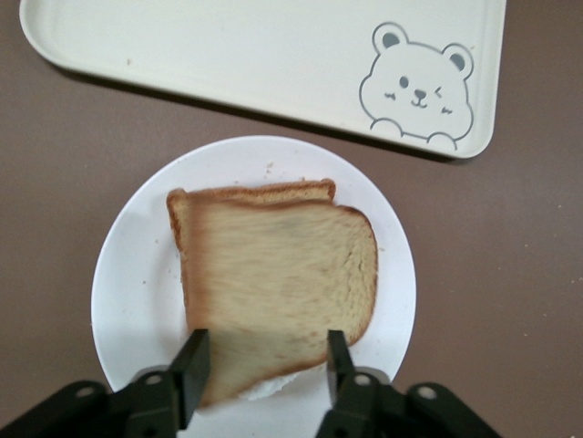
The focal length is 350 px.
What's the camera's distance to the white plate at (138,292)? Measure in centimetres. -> 23.6
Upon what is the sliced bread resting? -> The sliced bread is resting on a round white plate.
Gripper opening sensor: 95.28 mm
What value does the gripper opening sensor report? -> The gripper opening sensor reports 95.28 mm.
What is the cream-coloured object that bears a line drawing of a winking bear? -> The object is a tray.
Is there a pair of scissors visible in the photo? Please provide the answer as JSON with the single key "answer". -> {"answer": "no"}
